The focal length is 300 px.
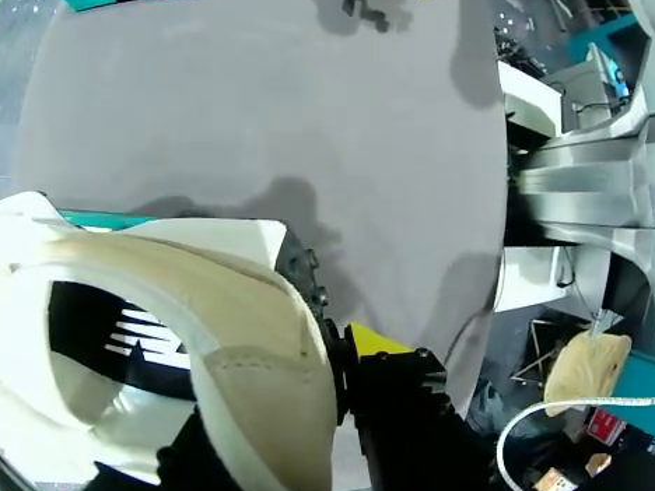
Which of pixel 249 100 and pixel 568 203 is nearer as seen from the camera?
pixel 249 100

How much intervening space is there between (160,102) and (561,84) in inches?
55.69

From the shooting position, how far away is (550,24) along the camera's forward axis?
1410 mm

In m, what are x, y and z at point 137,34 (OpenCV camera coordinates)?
(-0.328, -0.343, 0.325)

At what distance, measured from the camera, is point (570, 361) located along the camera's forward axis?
4.270 ft

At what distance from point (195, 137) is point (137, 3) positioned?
1.034ft

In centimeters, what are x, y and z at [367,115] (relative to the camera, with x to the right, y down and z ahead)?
(6.3, -20.6, 43.6)

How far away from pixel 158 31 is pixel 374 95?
1.278 feet

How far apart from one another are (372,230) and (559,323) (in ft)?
6.754

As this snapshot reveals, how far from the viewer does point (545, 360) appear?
1.474 metres

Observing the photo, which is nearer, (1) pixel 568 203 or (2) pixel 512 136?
(1) pixel 568 203

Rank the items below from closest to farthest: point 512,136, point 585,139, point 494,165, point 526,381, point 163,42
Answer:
point 163,42
point 494,165
point 585,139
point 512,136
point 526,381

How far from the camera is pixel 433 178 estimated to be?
1.556 feet

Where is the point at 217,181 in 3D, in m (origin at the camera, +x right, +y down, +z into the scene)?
(-0.159, -0.090, 0.401)

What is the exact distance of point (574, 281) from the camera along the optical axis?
86.9cm

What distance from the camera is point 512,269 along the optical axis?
82.1 centimetres

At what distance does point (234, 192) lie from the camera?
0.409 metres

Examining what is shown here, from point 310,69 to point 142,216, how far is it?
34.4cm

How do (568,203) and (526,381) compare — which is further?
(526,381)

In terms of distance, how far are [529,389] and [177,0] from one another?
9.165 ft

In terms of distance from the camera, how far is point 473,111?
47.8 centimetres

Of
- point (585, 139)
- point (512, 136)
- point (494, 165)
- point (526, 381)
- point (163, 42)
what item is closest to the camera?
point (163, 42)

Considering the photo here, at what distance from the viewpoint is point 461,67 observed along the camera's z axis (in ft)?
1.511
